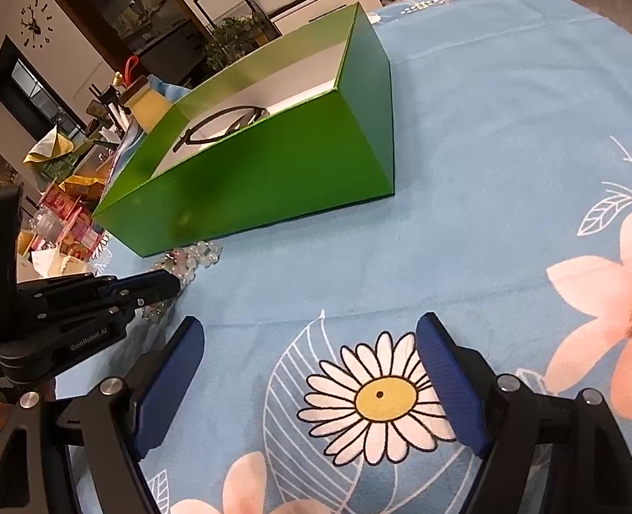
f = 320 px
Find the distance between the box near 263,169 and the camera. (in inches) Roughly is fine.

About 7in

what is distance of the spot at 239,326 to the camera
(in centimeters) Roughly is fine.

About 19cm

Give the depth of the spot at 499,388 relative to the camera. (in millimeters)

About 73mm

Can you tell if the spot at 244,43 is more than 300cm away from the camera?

No

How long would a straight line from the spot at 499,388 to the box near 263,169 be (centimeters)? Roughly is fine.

About 16cm

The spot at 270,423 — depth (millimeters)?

About 140mm

